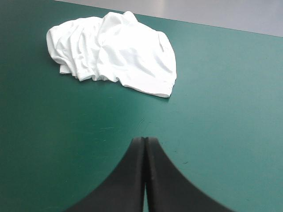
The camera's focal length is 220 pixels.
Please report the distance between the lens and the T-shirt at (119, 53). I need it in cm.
Around 52 centimetres.
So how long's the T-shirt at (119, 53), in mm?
Around 313 millimetres long.
